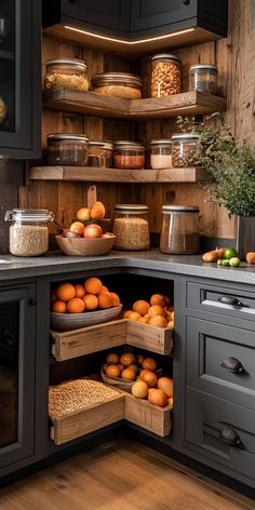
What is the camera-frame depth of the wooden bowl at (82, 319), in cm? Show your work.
Edge pixels: (50, 321), (121, 312)
True span parallel to the image plane ~ 30.5 cm
Apparent span = sqrt((121 - 50)**2 + (321 - 312)**2) = 72 px
Focal length ~ 550 px
Depth = focal length * true span / apparent span = 550 * 30.5 / 72 = 233.0 cm
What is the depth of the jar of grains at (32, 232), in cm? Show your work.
Edge pixels: (4, 220), (54, 220)
True span parallel to the image plane ~ 21.8 cm
Apparent span = 54 - 4 = 50 px
Depth = focal length * true span / apparent span = 550 * 21.8 / 50 = 239.8 cm
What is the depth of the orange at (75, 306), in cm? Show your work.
Edge pixels: (66, 306), (85, 306)
True span parallel to the image plane ~ 7.8 cm
Apparent span = 85 - 66 = 19 px
Depth = focal length * true span / apparent span = 550 * 7.8 / 19 = 225.8 cm
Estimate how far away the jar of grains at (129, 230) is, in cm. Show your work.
Edge pixels: (130, 204), (130, 250)
True span parallel to the image plane ~ 23.6 cm
Apparent span = 250 - 204 = 46 px
Depth = focal length * true span / apparent span = 550 * 23.6 / 46 = 282.2 cm
